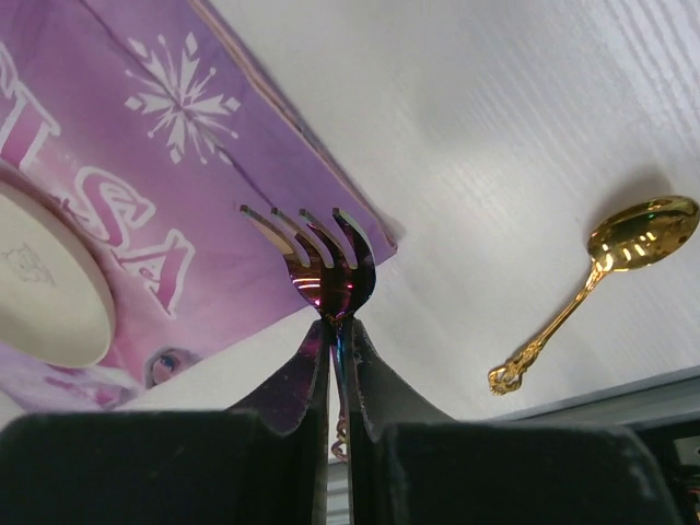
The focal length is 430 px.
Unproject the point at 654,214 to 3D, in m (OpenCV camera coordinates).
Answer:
(0.130, -0.022, 0.180)

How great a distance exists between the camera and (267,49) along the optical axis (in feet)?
0.69

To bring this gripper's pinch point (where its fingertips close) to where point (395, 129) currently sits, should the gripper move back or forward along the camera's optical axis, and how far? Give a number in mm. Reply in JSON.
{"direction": "forward", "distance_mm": 64}

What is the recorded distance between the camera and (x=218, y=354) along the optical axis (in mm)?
359

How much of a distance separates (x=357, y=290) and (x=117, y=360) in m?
0.36

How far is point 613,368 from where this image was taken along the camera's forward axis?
249 millimetres

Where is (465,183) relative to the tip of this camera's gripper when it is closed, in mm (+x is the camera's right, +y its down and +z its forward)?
(62, -62, 68)

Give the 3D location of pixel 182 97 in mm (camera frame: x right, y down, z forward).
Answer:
(-93, -93, 236)

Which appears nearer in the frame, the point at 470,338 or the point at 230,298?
the point at 470,338

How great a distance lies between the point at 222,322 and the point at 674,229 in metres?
0.28

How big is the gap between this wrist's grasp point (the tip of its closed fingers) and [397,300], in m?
0.13

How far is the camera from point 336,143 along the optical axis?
22.6 centimetres

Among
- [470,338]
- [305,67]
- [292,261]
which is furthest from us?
[470,338]

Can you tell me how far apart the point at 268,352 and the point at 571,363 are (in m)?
0.21

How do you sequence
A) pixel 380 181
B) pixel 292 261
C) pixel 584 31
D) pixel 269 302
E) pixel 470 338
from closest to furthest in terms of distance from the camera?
pixel 292 261 → pixel 584 31 → pixel 380 181 → pixel 470 338 → pixel 269 302

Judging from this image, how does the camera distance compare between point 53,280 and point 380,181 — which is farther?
point 53,280

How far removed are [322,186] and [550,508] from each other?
22.0 cm

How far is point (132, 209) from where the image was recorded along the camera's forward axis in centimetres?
29.4

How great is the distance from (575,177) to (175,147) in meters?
0.22

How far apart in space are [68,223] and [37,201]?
0.02 meters

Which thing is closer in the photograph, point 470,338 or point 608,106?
point 608,106

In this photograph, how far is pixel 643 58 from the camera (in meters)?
0.17

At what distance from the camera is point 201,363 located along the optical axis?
0.37 m

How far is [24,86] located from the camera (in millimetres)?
264

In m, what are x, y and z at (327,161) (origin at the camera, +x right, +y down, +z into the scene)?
(-0.012, -0.057, 0.232)

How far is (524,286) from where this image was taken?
238 millimetres

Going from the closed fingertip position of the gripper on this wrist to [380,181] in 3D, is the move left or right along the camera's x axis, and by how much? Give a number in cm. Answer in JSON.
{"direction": "right", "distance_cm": 2.0}
